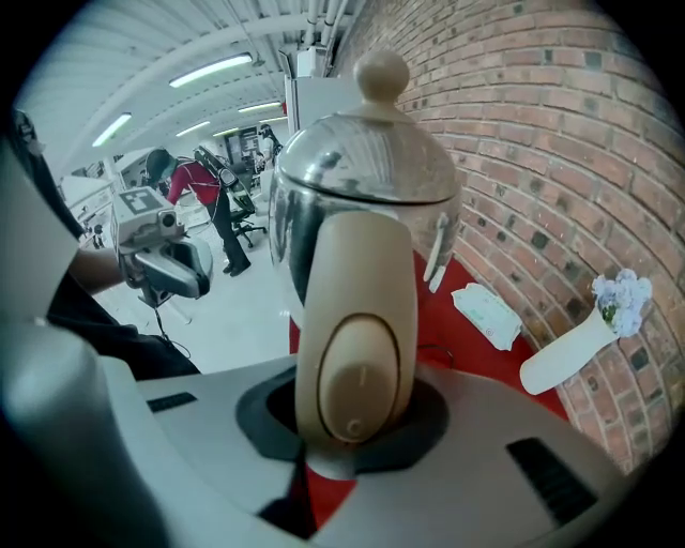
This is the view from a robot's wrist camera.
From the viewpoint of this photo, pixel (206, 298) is 1.31 m away.
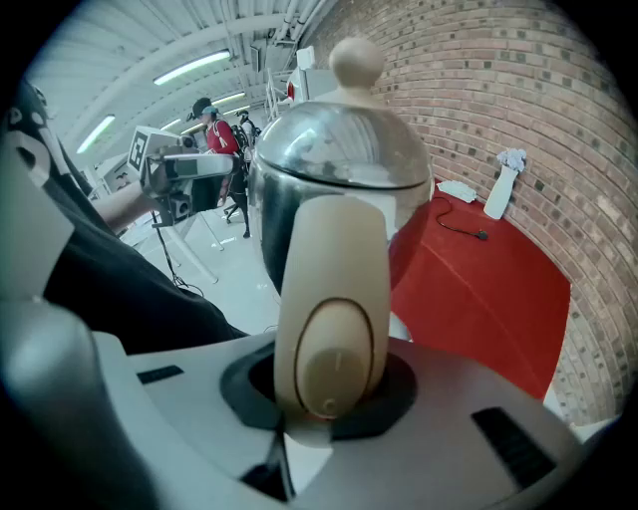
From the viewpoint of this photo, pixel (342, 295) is 0.06 m away.
